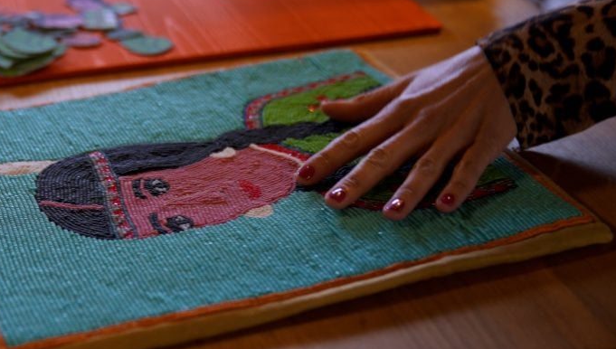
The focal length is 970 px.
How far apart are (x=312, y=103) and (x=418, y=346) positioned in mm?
395

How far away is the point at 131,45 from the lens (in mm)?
1182

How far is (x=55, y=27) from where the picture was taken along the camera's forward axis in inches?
48.2

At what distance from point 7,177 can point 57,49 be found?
1.12 ft

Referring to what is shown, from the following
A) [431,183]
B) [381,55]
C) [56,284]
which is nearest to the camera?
[56,284]

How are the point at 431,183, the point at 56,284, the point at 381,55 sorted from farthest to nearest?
the point at 381,55
the point at 431,183
the point at 56,284

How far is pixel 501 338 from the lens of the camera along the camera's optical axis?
702 mm

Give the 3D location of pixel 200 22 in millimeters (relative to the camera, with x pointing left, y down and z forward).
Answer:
(140, -198, 1263)

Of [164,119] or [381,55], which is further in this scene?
[381,55]

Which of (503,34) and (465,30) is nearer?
(503,34)

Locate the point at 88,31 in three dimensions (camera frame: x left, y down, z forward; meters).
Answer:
(0.28, -0.18, 1.23)

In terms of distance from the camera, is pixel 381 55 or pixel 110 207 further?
pixel 381 55

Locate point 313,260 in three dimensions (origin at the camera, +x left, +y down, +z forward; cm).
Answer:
(0, 7, 76)

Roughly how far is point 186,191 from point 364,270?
0.19 metres

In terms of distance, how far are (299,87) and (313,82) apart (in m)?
0.02

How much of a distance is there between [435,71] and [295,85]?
19cm

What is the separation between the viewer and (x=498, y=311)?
73 centimetres

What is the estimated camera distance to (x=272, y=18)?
50.1 inches

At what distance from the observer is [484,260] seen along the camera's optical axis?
0.77 metres

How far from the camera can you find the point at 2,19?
48.9 inches

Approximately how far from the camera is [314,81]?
1077 millimetres

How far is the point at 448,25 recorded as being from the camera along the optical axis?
1282mm

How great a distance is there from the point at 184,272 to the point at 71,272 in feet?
0.28
